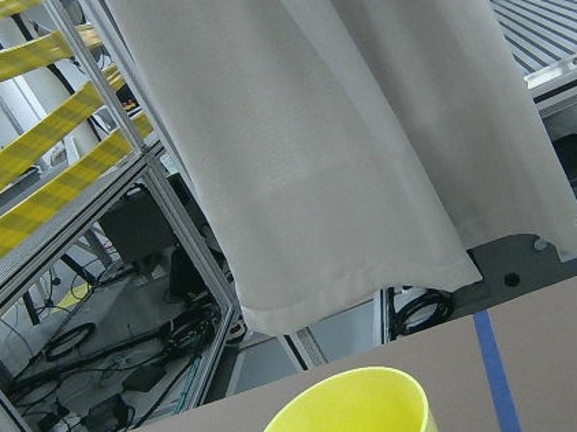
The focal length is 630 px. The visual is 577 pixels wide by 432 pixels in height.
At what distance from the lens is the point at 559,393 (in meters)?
0.33

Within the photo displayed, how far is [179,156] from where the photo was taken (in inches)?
42.17

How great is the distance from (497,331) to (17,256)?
1.44 meters

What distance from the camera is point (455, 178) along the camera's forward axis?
38.94 inches

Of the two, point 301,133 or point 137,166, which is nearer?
point 301,133

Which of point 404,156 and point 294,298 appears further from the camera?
point 294,298

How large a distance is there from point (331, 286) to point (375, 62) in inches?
14.92

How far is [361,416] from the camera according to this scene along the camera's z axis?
28.3cm

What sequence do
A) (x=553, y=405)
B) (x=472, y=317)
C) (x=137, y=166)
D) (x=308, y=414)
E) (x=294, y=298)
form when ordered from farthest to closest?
(x=137, y=166) > (x=294, y=298) > (x=472, y=317) > (x=553, y=405) > (x=308, y=414)

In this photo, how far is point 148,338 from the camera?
261.3cm

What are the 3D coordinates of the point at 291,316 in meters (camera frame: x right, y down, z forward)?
(0.006, 0.170, 1.079)

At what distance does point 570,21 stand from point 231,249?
2.304 ft

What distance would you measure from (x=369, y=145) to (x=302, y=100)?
0.13m

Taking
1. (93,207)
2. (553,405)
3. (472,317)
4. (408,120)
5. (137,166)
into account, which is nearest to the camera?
(553,405)

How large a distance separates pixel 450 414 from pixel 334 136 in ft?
2.21

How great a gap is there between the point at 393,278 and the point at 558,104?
0.37 metres

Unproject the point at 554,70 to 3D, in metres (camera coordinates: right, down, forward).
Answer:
(0.390, -0.214, 0.921)

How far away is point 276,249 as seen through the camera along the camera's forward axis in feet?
3.46

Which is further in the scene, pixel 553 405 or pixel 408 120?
pixel 408 120

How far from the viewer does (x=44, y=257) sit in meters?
1.62

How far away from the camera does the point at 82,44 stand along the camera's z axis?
86.37 inches

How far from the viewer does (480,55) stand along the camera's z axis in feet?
2.72

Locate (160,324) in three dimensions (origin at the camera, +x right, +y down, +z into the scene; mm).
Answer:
(-537, 457, 2692)
